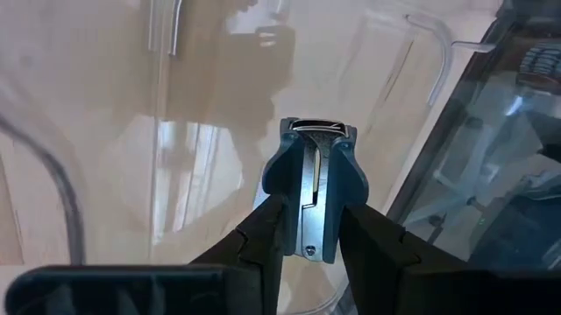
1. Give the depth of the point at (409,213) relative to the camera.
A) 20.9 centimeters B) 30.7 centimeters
A
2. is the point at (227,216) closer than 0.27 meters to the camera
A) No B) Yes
B
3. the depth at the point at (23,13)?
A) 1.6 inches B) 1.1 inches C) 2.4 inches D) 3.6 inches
D
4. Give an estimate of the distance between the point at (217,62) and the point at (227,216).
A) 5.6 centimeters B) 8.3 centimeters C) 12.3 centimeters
B
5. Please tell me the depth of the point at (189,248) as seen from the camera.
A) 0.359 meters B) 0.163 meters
B
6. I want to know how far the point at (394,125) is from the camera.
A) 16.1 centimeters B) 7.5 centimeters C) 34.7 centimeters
A
